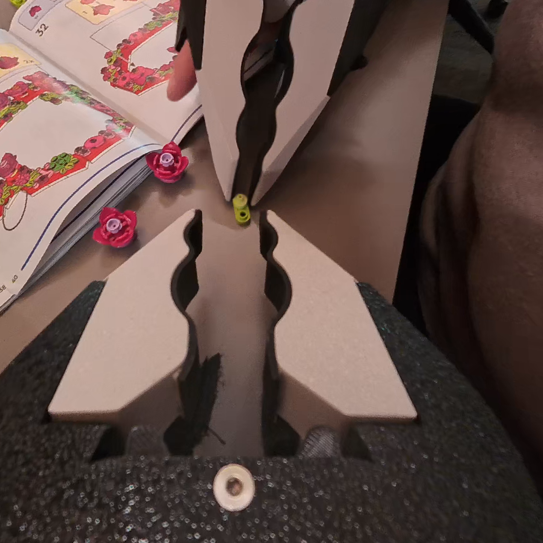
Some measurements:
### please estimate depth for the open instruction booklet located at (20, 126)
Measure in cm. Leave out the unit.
17.2

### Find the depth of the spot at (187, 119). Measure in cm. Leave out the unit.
19.7

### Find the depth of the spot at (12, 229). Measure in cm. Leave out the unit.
15.9

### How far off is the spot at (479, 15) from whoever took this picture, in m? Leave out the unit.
1.188

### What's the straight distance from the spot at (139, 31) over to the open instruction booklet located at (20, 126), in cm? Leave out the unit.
10.8

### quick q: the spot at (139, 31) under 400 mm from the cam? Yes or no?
yes

